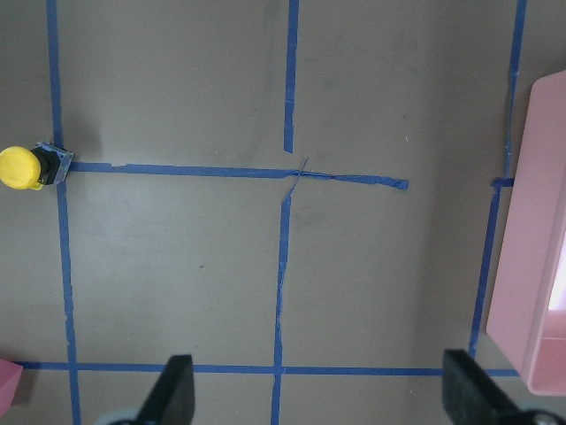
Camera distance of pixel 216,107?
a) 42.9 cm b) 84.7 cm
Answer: a)
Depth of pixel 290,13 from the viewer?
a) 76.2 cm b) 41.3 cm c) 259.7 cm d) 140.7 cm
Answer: b)
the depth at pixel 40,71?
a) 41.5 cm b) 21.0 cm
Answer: a)
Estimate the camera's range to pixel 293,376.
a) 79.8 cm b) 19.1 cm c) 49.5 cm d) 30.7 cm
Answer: c)
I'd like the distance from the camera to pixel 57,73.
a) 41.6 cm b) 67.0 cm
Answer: a)
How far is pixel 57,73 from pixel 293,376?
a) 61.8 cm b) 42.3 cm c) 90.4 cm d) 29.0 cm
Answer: b)
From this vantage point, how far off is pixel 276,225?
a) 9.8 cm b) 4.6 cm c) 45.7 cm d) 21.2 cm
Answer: c)
